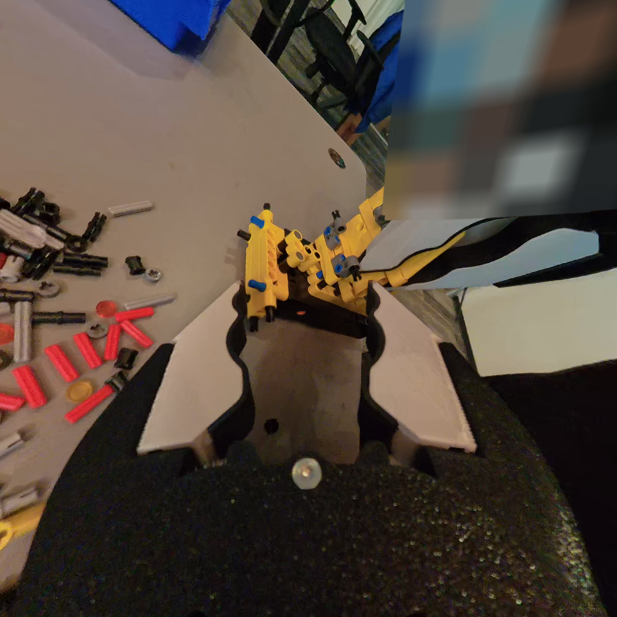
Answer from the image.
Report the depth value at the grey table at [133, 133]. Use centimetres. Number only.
16.8

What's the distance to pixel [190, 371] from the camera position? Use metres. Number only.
0.079

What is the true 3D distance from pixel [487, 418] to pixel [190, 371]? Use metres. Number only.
0.084

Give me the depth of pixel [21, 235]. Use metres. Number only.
0.108

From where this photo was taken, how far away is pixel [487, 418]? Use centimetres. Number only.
6.7

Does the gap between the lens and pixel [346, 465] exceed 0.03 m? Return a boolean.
True

